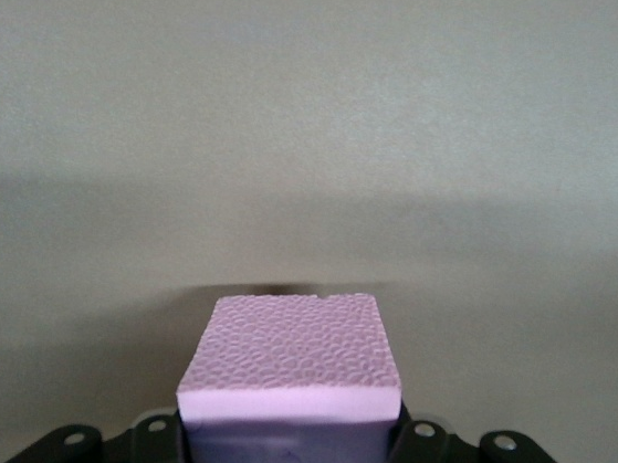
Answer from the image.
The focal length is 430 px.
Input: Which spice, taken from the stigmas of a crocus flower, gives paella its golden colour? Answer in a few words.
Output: Saffron
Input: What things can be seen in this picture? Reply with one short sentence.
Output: A pink block with a textured top sits between black gripper parts, against a plain greyish surface.
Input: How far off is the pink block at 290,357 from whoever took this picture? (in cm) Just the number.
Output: 12.4
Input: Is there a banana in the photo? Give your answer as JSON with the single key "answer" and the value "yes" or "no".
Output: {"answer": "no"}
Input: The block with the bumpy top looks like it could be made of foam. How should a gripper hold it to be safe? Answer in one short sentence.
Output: Grip it gently by its sides so that it isn't squashed or dented.
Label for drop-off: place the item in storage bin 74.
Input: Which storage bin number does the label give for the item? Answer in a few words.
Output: Bin 74
